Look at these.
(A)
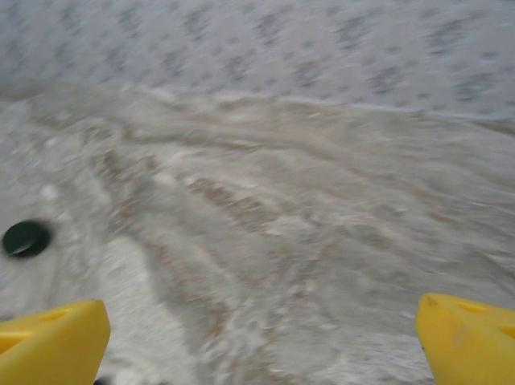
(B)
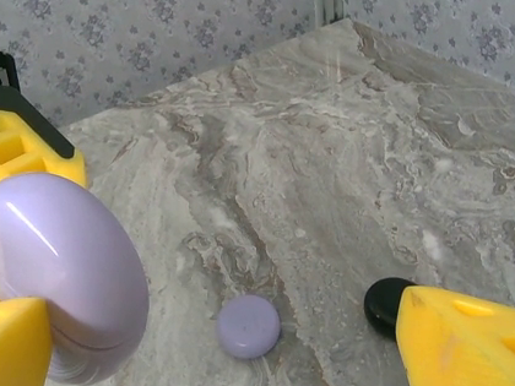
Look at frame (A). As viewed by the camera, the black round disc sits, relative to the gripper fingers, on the left.
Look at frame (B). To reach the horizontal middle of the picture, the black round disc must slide left.
